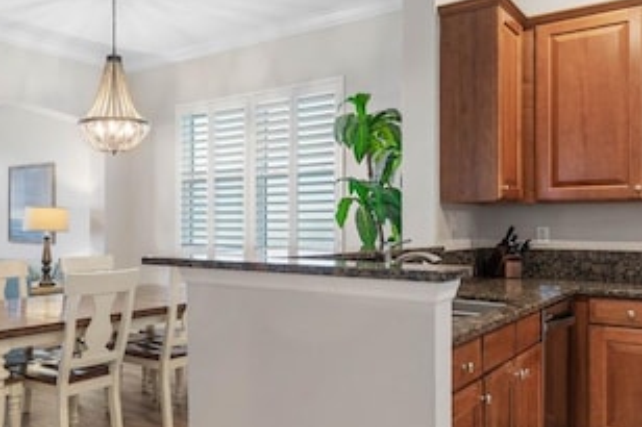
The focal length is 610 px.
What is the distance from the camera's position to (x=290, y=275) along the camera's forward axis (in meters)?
1.89

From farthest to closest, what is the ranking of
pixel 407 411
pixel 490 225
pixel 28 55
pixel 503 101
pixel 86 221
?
pixel 86 221
pixel 28 55
pixel 490 225
pixel 503 101
pixel 407 411

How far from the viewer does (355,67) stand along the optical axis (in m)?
4.96

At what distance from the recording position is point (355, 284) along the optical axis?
5.90ft

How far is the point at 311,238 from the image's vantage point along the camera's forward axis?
16.9ft

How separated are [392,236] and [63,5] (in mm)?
3055

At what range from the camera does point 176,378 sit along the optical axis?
15.4ft

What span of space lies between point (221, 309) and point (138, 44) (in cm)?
428

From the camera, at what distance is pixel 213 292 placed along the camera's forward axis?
2.07 meters

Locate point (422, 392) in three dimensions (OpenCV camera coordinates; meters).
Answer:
(0.26, 0.49, 1.71)

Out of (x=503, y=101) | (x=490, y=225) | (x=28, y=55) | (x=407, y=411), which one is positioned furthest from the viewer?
(x=28, y=55)

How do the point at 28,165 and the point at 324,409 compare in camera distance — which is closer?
the point at 324,409

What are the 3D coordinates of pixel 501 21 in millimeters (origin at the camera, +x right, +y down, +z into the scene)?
(920, -1022, 3480)

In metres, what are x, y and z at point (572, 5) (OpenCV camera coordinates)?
(1.46, -1.25, 4.01)

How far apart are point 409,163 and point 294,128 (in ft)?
5.75

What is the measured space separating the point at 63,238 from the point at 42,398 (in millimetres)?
3012

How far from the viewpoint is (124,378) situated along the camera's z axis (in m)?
4.87

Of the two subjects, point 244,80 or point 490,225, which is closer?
point 490,225

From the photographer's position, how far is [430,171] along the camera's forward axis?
3.62 m

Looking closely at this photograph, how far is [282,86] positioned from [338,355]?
3.81 metres

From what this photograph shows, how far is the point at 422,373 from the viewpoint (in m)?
1.71

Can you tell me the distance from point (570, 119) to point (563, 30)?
0.52 metres
